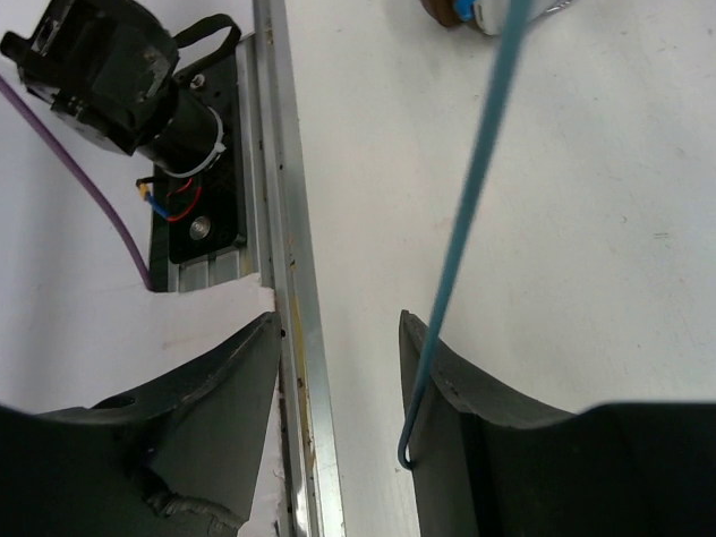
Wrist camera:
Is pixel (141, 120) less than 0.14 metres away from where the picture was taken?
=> No.
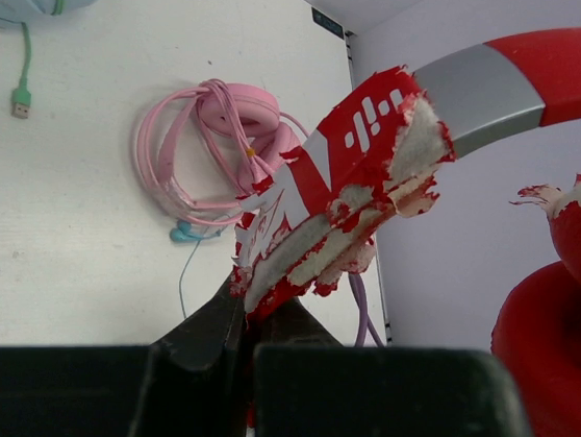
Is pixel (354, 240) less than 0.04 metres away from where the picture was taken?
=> No.
